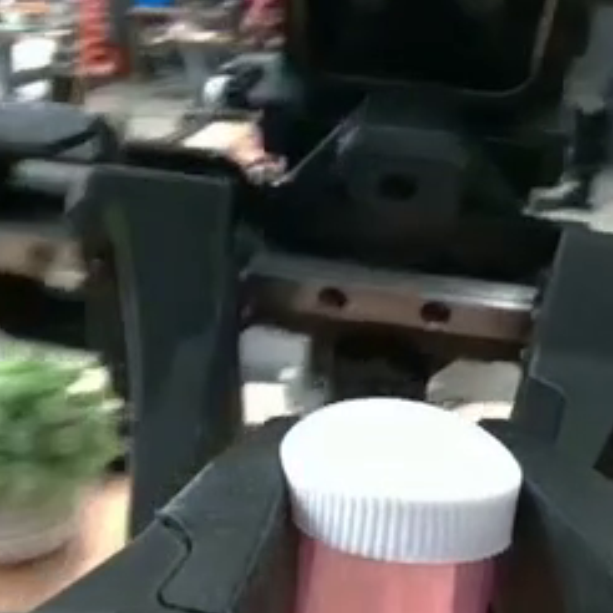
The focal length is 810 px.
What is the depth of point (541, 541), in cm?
7.9
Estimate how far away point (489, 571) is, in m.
0.09
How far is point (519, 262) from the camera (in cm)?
15.4
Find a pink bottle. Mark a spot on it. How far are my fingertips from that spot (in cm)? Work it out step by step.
Where the fingertips would meet: pixel (403, 459), depth ≈ 11.0 cm
Pink bottle: pixel (404, 482), depth ≈ 8.1 cm
Ahead = object depth − fingertip depth = 8.1 − 11.0 = -2.9 cm
Right of the fingertips ≈ -0.2 cm
Down from the fingertips ≈ -0.3 cm
Straight-line distance = √(ahead² + right² + down²) = √((-2.9)² + (-0.2)² + (-0.3)²) = 2.9 cm
